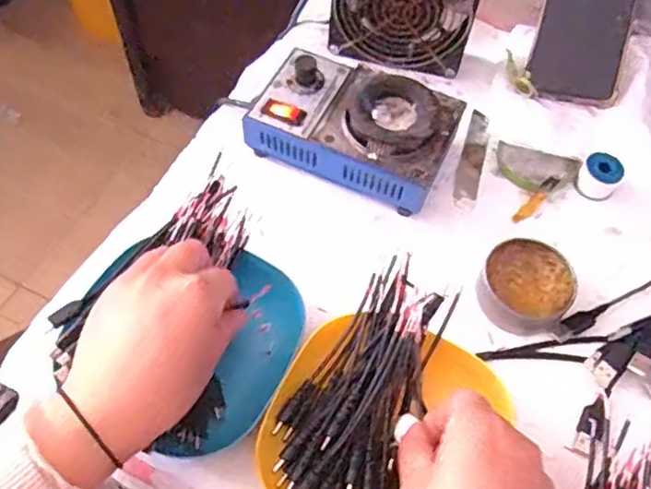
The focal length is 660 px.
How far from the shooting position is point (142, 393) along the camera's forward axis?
0.331 meters

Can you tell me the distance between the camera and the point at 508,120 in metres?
0.551

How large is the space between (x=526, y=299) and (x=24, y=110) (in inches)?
40.92

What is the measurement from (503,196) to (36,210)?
3.182 ft

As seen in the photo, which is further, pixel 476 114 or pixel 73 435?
pixel 476 114

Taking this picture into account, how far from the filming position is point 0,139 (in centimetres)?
116.7

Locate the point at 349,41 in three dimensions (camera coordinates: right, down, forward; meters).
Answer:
(0.021, -0.177, 0.573)

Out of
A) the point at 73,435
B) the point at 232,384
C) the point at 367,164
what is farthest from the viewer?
the point at 367,164

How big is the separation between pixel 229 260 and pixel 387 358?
0.411ft

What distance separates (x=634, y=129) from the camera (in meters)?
0.546

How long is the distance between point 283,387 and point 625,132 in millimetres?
358

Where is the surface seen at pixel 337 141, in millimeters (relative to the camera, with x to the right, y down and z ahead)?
(9, -76, 489)

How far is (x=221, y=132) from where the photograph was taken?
0.542 meters

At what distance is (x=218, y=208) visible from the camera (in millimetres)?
449

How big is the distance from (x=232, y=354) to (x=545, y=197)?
0.274 meters

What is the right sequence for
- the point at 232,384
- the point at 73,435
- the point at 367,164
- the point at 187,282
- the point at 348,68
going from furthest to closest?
the point at 348,68 > the point at 367,164 > the point at 232,384 > the point at 187,282 > the point at 73,435

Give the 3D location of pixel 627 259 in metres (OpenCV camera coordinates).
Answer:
(0.227, 0.011, 0.494)

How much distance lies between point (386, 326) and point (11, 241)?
1.028 metres

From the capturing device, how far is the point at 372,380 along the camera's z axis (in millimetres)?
398

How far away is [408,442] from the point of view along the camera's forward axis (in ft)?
1.177

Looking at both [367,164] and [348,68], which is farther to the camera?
[348,68]

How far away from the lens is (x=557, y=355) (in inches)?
17.65

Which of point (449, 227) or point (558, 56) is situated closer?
point (449, 227)
